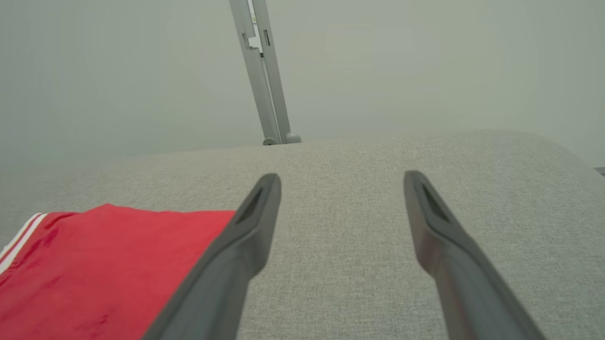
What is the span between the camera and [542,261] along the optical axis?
0.25 metres

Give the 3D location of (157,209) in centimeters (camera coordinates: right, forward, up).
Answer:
(-17.2, 39.3, -4.7)

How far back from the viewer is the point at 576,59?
0.64 m

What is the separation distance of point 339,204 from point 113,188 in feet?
1.08

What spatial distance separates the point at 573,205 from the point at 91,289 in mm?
455

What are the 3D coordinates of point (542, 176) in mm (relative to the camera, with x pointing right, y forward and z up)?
(288, 348, -8)

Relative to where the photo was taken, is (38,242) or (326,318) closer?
(326,318)

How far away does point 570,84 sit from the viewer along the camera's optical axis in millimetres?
668

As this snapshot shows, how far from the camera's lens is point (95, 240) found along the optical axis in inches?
12.04

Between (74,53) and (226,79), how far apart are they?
38.2 cm

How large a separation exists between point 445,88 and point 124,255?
71.8cm

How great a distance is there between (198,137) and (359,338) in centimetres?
75.9

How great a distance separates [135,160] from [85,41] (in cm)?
44.8

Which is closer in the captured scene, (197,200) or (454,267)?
(454,267)

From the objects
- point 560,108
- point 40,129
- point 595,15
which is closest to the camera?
point 595,15

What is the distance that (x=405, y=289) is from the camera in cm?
24.8

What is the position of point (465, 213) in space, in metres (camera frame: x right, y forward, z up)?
(0.167, 0.306, -0.045)

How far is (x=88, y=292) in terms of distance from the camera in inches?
10.23

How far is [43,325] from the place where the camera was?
24.7 centimetres

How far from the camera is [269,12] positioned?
2.264ft

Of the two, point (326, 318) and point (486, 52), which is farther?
point (486, 52)

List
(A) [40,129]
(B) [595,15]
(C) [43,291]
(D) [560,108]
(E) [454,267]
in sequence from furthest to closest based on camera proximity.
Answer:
(A) [40,129]
(D) [560,108]
(B) [595,15]
(C) [43,291]
(E) [454,267]

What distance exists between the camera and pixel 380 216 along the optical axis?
320mm
